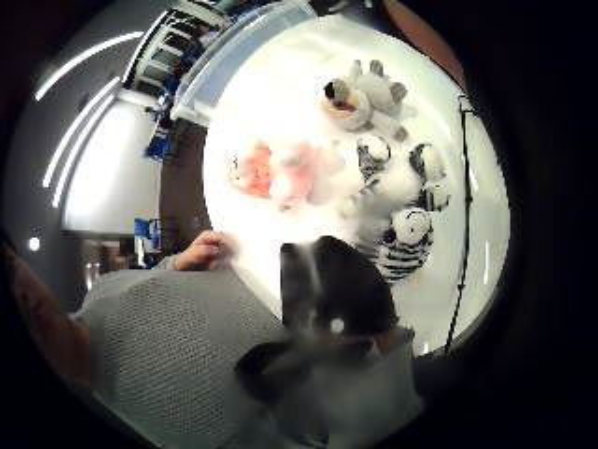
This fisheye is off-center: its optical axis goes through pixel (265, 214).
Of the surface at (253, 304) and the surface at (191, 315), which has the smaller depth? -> the surface at (191, 315)
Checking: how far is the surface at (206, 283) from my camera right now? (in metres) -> 0.282m
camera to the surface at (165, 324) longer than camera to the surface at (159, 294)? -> no
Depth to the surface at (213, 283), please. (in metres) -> 0.289m
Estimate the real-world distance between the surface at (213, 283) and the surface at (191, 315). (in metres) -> 0.092m
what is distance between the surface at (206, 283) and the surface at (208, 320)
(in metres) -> 0.091m
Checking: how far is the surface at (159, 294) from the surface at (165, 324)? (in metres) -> 0.067m
